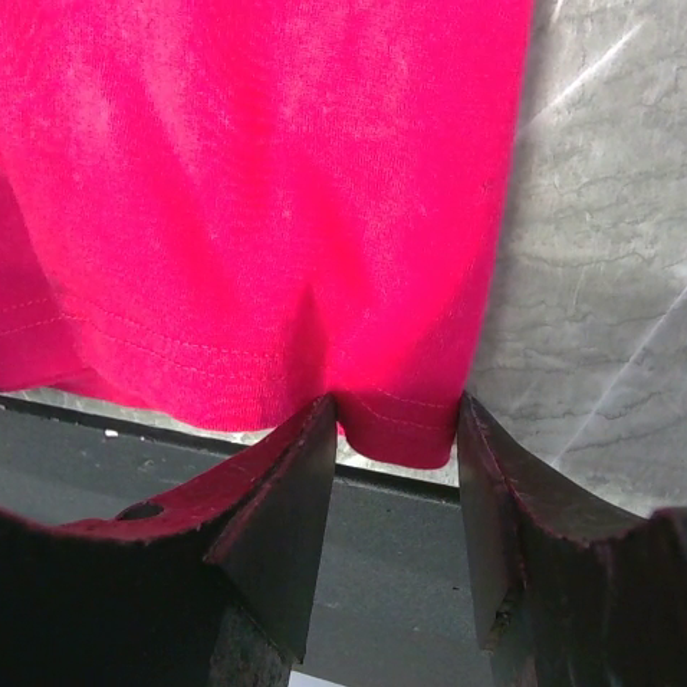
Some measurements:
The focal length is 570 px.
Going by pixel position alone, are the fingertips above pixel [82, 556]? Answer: Yes.
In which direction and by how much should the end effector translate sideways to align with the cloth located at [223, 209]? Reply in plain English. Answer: Roughly 3.8 cm to the left for the cloth located at [223, 209].
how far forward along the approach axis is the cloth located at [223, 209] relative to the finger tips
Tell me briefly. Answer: Roughly 2.2 cm.
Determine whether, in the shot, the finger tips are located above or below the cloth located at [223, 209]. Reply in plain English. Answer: In the shot, the finger tips are below the cloth located at [223, 209].
